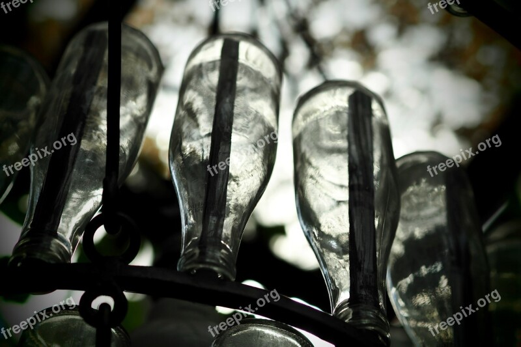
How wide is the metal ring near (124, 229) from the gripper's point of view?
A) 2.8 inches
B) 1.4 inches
B
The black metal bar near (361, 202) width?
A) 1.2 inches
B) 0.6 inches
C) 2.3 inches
B
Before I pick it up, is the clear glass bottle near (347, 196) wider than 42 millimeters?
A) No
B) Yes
B
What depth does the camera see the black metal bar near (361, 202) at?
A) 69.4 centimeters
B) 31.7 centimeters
A
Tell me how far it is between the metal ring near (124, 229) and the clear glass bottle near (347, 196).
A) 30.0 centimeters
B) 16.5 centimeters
B
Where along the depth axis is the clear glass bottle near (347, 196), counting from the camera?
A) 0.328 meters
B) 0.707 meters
B
